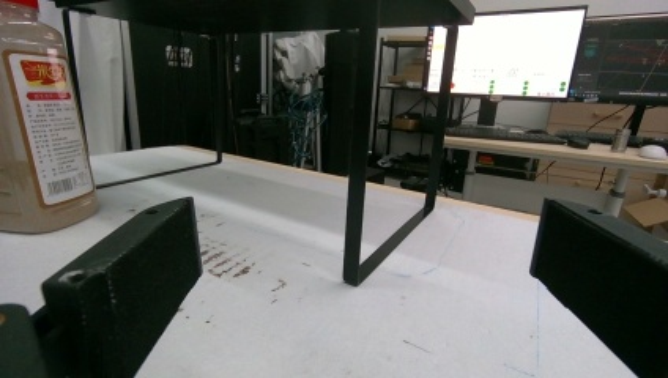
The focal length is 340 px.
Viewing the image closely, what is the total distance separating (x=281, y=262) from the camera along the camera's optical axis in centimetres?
26.8

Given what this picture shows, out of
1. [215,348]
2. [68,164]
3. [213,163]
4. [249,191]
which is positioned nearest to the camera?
[215,348]

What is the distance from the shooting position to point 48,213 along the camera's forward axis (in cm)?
29.5

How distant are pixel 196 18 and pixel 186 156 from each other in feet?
0.868

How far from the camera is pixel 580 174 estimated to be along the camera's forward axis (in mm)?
1799

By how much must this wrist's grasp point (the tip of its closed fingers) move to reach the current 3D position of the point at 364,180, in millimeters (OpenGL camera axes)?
(12, 14, -108)

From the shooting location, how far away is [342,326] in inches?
7.90

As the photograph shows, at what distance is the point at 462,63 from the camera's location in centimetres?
153.1

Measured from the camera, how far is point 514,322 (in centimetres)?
21.3

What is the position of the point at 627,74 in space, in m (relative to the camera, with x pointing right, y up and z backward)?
(1.098, 0.428, -1.262)

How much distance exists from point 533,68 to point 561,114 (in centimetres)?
87.1

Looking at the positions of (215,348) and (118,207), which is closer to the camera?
(215,348)

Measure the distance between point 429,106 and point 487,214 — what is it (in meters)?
2.413

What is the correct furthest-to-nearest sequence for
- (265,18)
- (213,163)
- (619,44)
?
(619,44)
(213,163)
(265,18)

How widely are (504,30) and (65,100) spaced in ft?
5.206

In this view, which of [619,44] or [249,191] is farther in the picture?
[619,44]

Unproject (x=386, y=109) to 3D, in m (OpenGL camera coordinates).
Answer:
(0.441, 0.655, -2.785)

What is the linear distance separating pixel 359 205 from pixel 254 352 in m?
0.106

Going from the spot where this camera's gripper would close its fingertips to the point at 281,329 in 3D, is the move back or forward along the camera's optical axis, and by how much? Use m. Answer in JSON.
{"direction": "forward", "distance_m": 0.084}

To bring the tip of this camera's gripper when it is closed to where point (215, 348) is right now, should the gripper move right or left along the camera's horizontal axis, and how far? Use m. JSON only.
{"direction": "left", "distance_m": 0.071}

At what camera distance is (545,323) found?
212 mm

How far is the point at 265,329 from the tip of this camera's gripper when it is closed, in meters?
0.119

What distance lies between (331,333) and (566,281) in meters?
0.147

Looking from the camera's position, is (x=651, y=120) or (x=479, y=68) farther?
(x=651, y=120)

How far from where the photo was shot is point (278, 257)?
275mm

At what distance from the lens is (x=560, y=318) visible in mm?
217

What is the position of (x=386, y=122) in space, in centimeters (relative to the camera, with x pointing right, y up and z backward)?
(43.5, 54.4, -274.8)
